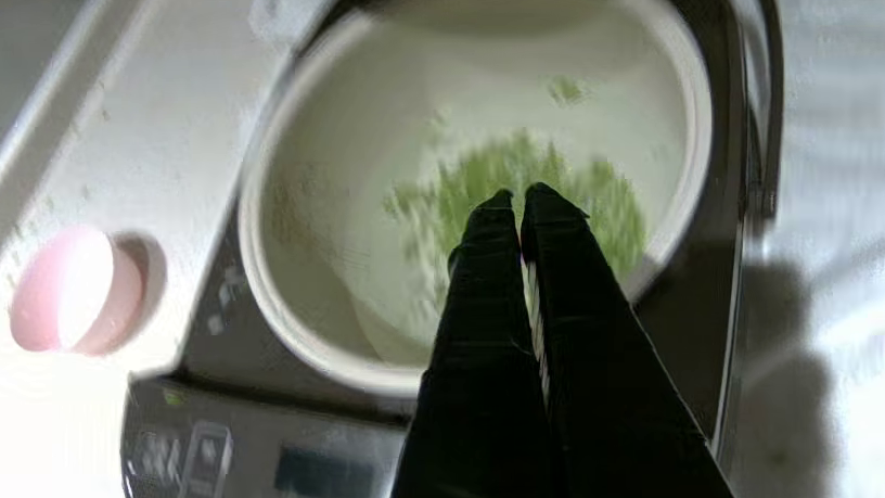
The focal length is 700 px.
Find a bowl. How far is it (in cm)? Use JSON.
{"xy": [518, 59], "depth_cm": 40.5}
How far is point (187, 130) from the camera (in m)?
0.672
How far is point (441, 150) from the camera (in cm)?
45.5
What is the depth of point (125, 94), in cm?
74.0
